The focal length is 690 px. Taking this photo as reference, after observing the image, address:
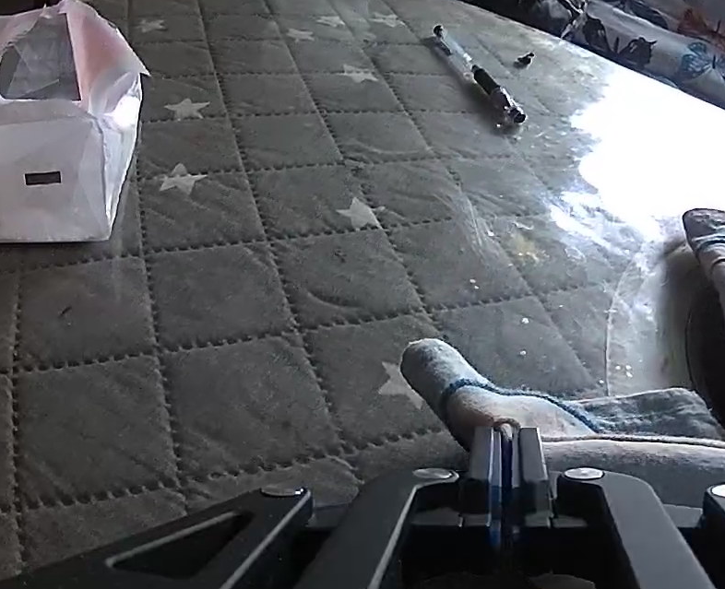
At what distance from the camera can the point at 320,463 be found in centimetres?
21.4

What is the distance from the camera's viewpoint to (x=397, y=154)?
36.4 cm

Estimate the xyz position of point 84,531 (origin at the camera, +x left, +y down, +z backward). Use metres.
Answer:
(0.084, 0.068, -0.181)

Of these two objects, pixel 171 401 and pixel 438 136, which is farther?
pixel 438 136

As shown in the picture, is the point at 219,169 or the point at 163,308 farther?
the point at 219,169

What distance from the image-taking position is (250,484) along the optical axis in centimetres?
20.4

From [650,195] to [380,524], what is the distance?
0.356 m

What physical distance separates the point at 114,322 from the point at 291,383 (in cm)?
7.1

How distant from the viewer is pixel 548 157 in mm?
395

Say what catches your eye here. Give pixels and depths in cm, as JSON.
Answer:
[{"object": "grey quilted table cover", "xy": [243, 276], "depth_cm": 27.3}, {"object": "dark pen", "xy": [482, 77], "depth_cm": 44.3}]

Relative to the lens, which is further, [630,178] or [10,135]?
[630,178]

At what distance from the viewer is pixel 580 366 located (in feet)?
0.871

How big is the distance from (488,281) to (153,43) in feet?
0.923

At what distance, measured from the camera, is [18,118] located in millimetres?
230

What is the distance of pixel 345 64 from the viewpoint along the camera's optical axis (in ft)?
1.445

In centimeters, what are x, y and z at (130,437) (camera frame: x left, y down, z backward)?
(7.6, 4.5, -20.8)

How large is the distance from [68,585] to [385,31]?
491 millimetres

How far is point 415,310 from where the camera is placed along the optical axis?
0.903ft
